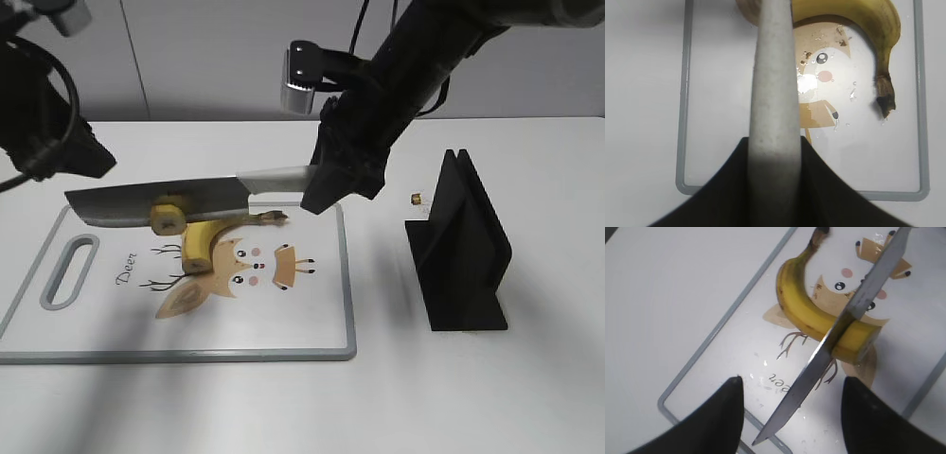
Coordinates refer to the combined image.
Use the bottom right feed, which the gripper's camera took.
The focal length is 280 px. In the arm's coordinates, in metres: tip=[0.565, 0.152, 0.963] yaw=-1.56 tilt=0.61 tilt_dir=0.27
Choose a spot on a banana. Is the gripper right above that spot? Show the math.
Banana: at (816, 313)
Where the gripper would land: (818, 392)
Gap right in the picture ≈ 0.001 m
Gap up in the picture ≈ 0.079 m
Picture right, in the arm's axes = (cos(yaw), sin(yaw)) = (cos(-1.56), sin(-1.56)) = (0.011, -1.000)
Picture up, in the arm's axes = (-sin(yaw), cos(yaw)) = (1.000, 0.011)
Move = gap right × picture right + gap up × picture up = 0.001 × (0.011, -1.000) + 0.079 × (1.000, 0.011) = (0.079, 0.000) m
New position = tip + move = (0.565, 0.152) + (0.079, 0.000) = (0.644, 0.152) m
Length of the move = √(0.079² + 0.000²) = 0.079 m
Lined up (within 0.02 m)? 0.079 ≥ 0.02, so no
